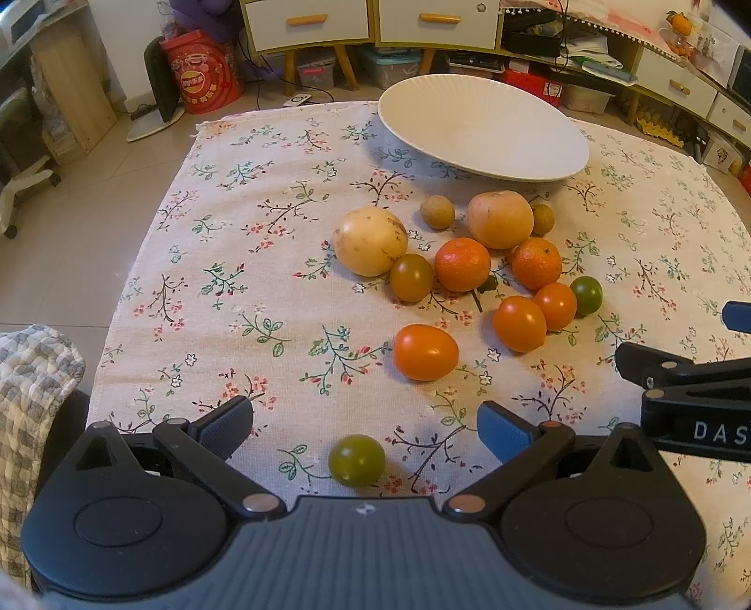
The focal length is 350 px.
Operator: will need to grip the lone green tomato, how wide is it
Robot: Roughly 3.0 cm.
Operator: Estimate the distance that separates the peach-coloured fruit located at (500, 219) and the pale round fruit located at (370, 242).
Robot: Roughly 9.3 cm.
